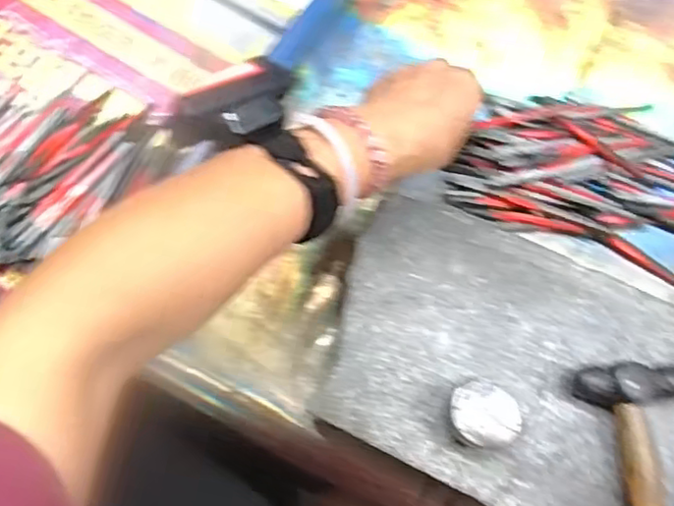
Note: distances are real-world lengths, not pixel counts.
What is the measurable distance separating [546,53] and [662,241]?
0.167m

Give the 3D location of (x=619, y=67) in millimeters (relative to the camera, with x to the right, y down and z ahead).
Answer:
(213, -146, 523)

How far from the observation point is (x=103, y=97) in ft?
1.517

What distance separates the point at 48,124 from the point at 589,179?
0.389 meters

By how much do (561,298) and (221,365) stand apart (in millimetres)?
216

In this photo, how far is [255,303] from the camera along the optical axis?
43.7cm

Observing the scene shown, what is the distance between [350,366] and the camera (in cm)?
37.9

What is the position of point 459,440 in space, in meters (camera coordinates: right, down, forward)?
(0.064, 0.103, 0.373)

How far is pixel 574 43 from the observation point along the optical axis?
0.527m

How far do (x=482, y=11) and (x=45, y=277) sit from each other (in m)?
0.416

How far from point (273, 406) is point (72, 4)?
1.172 feet

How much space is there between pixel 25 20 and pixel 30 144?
0.127 metres

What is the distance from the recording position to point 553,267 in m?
0.402

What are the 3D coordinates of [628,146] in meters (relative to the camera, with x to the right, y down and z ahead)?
(0.196, -0.075, 0.470)

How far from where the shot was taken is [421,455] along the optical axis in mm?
365

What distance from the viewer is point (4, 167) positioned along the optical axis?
0.417 m

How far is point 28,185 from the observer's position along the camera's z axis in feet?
1.340

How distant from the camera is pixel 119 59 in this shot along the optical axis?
0.477m
